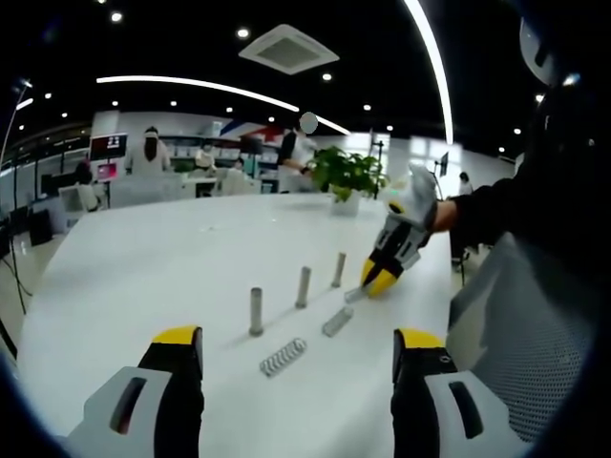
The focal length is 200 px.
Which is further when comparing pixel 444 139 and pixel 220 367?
pixel 444 139

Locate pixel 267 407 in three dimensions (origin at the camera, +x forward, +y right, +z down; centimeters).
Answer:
(11.8, -2.9, 14.0)

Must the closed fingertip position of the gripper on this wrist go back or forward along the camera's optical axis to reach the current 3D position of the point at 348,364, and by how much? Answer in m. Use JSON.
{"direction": "forward", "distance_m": 0.058}

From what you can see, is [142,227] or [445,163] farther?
[445,163]

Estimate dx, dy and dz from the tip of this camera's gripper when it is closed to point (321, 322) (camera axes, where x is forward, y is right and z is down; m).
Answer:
(0.121, 0.019, 0.049)

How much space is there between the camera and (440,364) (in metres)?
0.061

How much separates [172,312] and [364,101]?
15.396 feet

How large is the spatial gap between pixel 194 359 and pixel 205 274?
26.3 centimetres

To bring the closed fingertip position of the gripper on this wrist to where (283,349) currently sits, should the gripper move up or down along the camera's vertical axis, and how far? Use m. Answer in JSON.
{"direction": "down", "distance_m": 0.060}

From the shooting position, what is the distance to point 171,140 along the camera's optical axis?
11.726 feet

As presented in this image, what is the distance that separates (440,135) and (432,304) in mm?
5085

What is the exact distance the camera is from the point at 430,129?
3.605m

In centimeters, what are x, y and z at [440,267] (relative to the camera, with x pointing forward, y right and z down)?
(43.6, 35.9, 8.3)

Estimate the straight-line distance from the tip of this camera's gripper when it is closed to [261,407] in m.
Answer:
0.089

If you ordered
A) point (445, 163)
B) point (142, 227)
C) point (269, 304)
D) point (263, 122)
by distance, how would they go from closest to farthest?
point (269, 304), point (142, 227), point (445, 163), point (263, 122)

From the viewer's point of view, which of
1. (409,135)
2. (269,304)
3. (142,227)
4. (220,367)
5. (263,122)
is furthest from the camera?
(263,122)

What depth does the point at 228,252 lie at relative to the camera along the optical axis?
0.406 meters

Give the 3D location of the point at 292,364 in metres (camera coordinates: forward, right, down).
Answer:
(0.170, -0.010, 0.126)

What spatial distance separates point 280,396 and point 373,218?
3.161 ft

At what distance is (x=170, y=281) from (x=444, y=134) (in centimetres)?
534.5

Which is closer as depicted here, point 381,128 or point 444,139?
point 444,139

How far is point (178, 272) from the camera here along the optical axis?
0.297 metres

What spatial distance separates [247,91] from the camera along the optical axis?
3322 millimetres

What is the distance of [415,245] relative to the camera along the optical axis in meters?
0.263

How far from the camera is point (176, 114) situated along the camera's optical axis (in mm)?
3472

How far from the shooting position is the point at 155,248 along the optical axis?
0.365 meters

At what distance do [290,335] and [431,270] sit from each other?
38.8 cm
